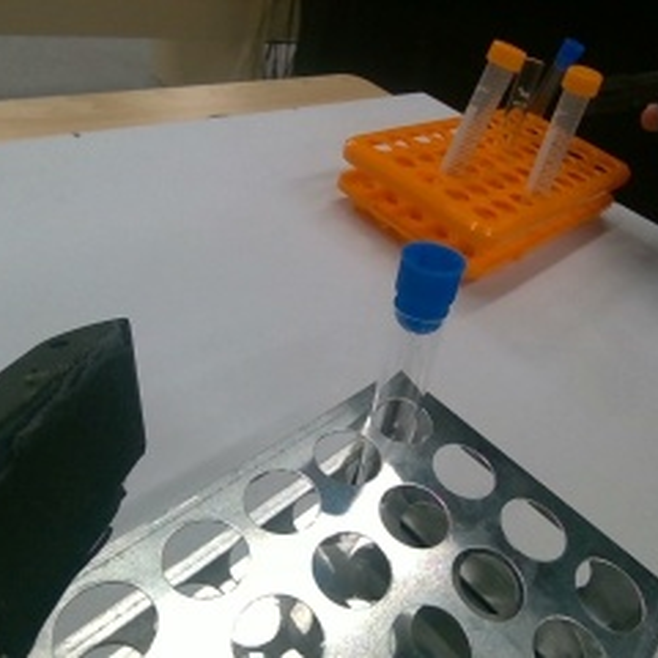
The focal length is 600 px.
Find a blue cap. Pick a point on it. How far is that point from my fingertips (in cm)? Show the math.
Where the fingertips would meet: at (422, 339), depth ≈ 11.2 cm
Blue cap: at (431, 267), depth ≈ 15.1 cm
Ahead = object depth − fingertip depth = 15.1 − 11.2 = 3.9 cm
Right of the fingertips ≈ 0.6 cm
Down from the fingertips ≈ -1.8 cm
Distance = √(ahead² + right² + down²) = √(3.9² + 0.6² + (-1.8)²) = 4.3 cm
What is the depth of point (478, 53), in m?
1.250
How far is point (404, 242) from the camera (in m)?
0.403
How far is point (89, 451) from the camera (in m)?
0.074
